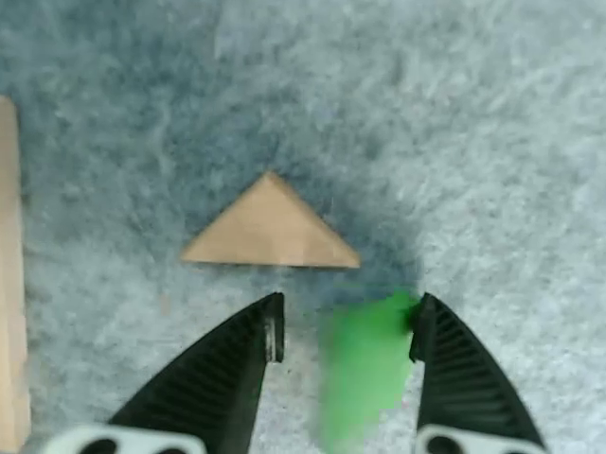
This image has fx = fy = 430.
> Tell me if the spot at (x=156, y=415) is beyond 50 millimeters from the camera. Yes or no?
Yes
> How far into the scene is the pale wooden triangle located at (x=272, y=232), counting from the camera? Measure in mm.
109 millimeters
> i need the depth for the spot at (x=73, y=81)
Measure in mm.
103 millimeters
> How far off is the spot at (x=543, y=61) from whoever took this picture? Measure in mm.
100 millimeters
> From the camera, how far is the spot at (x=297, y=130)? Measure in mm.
107 millimeters
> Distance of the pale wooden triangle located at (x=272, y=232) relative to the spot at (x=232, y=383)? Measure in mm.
37 millimeters
